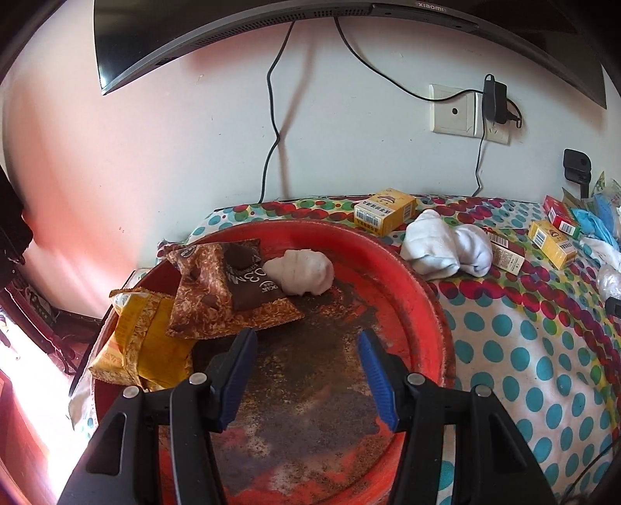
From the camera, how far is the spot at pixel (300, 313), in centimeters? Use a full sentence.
The spot at pixel (300, 313) lies at roughly 21.5 centimeters from the camera.
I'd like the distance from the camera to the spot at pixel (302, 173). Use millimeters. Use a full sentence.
In camera coordinates, the spot at pixel (302, 173) has a depth of 390 millimeters.
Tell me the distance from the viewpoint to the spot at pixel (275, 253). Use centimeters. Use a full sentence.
From the viewpoint of this photo, the spot at pixel (275, 253) is 30.0 centimeters away.
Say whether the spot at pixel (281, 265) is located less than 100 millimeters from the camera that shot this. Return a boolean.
False
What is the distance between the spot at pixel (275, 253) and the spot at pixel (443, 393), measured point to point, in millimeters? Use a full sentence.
The estimated distance from the spot at pixel (443, 393) to the spot at pixel (275, 253) is 260 millimeters.
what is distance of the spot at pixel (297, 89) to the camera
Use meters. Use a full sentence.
The z-distance from the camera to the spot at pixel (297, 89) is 0.293 meters.
